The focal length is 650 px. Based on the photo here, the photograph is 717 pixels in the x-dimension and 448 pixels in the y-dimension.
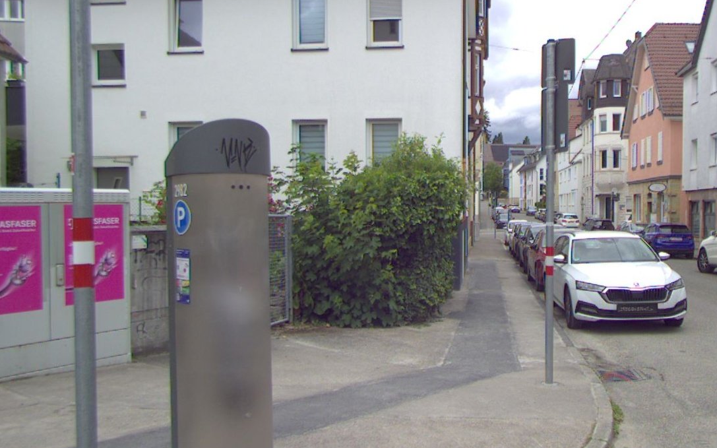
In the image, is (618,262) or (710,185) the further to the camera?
(710,185)

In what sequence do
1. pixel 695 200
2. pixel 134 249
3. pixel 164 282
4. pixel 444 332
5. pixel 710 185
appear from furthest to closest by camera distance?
pixel 695 200, pixel 710 185, pixel 444 332, pixel 134 249, pixel 164 282

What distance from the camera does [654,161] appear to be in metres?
38.2

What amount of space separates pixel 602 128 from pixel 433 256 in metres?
51.7

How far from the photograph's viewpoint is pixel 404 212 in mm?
9569

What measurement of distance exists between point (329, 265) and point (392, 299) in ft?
4.01

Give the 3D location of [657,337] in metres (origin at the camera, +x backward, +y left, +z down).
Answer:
(-8.66, -4.17, 1.52)

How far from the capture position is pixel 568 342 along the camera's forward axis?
804 cm

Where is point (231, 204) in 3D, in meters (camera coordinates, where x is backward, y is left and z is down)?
(-2.89, 0.54, -0.08)

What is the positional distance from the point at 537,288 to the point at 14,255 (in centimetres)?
1143

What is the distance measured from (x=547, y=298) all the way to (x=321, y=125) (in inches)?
256

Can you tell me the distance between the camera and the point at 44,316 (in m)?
5.76

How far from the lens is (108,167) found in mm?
16648

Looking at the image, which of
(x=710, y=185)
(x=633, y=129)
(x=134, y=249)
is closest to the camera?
(x=134, y=249)

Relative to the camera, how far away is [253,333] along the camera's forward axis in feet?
25.9

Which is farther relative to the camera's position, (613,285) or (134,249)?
(613,285)

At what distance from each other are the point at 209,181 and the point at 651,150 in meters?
41.2

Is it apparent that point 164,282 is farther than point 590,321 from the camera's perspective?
No

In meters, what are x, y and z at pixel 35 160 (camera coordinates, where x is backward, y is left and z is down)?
(-16.80, 7.82, -1.49)

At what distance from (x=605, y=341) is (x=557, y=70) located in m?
4.11

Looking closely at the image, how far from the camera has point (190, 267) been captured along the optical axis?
291cm

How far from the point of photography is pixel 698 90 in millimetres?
30021

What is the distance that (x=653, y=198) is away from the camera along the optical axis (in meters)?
38.8
